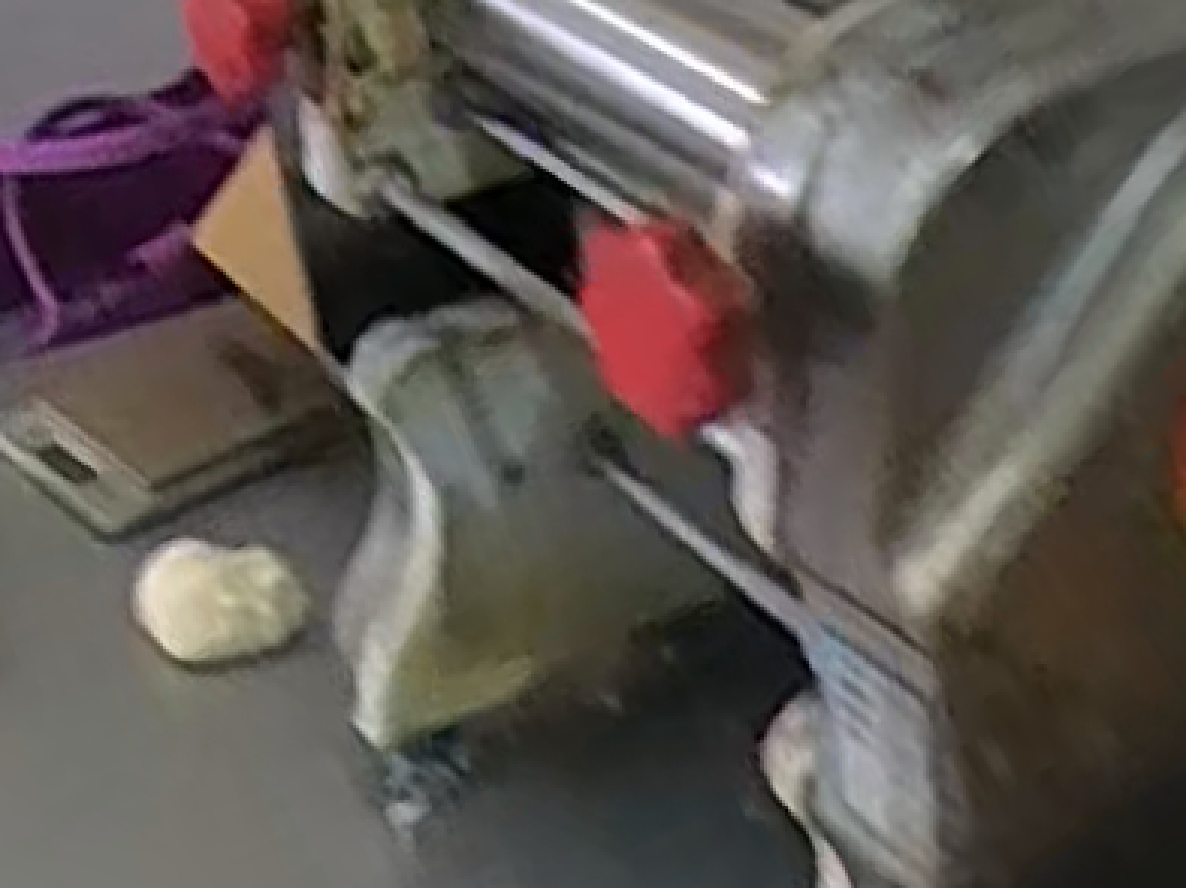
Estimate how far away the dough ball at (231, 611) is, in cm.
84.0
